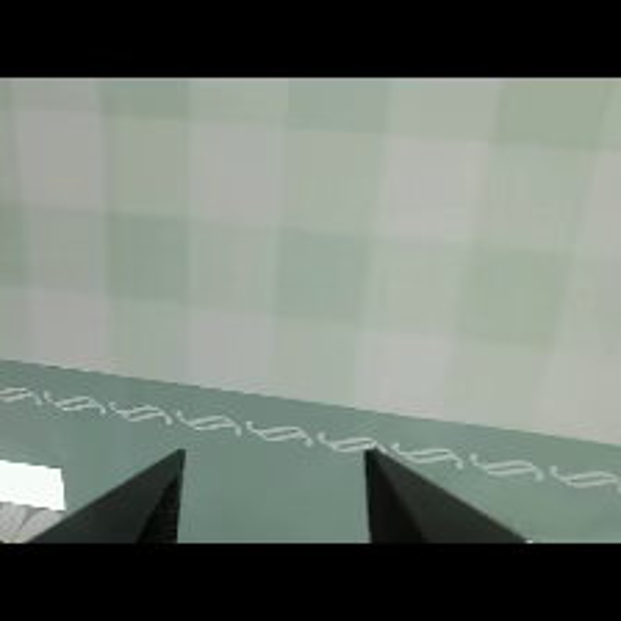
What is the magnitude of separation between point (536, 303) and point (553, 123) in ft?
0.23

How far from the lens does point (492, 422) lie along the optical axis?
28.3 cm

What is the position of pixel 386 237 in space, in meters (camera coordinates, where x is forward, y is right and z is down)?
(0.262, 0.048, -0.045)

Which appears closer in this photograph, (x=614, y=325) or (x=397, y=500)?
(x=397, y=500)

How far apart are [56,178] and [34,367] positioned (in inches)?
3.81

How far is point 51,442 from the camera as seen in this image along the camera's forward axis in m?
0.34

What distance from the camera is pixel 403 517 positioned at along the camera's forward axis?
0.16 m

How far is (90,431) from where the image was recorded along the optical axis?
32.6 centimetres

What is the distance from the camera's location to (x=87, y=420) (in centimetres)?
32.4

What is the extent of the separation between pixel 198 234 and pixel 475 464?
163 mm

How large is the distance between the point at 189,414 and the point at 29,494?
0.367 feet

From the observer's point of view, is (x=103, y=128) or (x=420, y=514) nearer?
(x=420, y=514)

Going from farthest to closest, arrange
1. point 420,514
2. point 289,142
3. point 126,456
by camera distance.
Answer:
point 126,456
point 289,142
point 420,514

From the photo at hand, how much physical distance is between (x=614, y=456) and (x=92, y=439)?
0.25m

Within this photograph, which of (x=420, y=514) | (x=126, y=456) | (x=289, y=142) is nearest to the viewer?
(x=420, y=514)

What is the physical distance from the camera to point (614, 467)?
0.918 feet

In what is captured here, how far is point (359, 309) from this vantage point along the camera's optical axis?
27.5cm

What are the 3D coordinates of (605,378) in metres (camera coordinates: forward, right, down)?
(0.266, 0.140, 0.014)

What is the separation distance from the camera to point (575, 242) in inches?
9.81

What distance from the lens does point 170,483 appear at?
6.78 inches

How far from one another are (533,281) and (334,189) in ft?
0.29

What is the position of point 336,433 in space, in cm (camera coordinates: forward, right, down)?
(29.9, 3.2, 4.1)
